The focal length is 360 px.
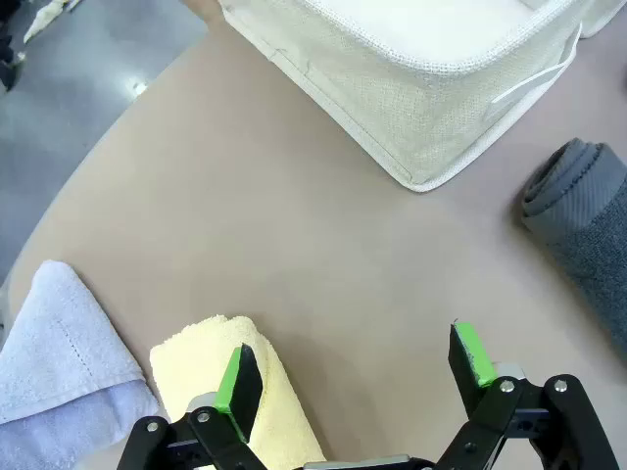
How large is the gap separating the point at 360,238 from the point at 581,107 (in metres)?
0.265

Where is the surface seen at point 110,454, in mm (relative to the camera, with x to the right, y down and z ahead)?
(-167, 181, 233)

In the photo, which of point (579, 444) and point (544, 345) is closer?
point (579, 444)

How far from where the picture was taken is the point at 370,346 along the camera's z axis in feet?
0.774

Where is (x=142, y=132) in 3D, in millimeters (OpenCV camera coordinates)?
(-140, -94, 272)

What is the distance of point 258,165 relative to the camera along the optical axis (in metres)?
0.260

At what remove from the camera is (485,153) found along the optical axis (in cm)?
25.3

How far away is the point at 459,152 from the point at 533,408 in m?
0.183

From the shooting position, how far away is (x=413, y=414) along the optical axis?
22.6 cm

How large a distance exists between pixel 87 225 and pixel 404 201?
258mm

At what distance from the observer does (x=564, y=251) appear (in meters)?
0.182

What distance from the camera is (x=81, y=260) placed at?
0.851 ft

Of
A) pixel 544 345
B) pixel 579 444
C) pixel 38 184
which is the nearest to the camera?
pixel 579 444

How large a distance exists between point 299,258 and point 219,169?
3.58 inches

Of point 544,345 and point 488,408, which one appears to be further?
point 544,345

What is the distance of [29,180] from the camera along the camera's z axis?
1215mm

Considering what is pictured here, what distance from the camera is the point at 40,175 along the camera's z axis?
121.2 centimetres
